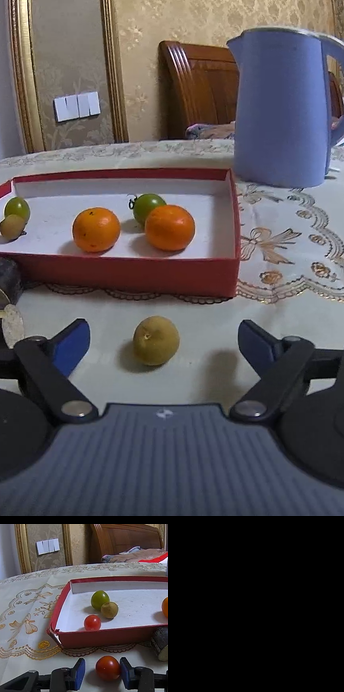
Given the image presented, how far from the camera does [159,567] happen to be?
55.6 cm

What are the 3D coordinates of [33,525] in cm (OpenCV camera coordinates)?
(-32.9, -52.0, 79.2)

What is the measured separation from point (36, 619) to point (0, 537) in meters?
0.801

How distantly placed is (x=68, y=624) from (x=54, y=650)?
58 millimetres

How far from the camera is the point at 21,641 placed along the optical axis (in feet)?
0.695

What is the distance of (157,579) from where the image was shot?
1.077 feet

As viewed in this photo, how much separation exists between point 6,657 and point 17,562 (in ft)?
2.587

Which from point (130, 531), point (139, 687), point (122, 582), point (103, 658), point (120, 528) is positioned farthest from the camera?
point (130, 531)

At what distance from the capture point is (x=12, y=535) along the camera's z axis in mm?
756

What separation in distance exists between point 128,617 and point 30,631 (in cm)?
16.6

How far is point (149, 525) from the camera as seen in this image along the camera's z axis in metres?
1.879

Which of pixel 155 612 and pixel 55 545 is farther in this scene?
pixel 55 545

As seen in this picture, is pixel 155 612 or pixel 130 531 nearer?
pixel 155 612

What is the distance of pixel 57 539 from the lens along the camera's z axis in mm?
952

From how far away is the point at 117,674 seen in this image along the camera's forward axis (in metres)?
0.127

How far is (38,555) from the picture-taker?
891mm

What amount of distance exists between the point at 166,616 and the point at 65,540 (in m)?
0.965

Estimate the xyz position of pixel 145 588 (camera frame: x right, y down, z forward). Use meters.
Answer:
(0.147, -0.050, 0.336)

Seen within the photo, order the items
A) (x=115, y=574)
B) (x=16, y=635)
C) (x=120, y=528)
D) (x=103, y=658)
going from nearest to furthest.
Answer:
(x=103, y=658) → (x=16, y=635) → (x=115, y=574) → (x=120, y=528)

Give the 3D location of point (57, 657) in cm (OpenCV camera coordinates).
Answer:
(-3.5, 6.2, 18.0)

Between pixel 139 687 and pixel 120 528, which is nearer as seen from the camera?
pixel 139 687

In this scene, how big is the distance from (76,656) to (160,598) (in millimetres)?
225

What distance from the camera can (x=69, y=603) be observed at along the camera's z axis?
297mm
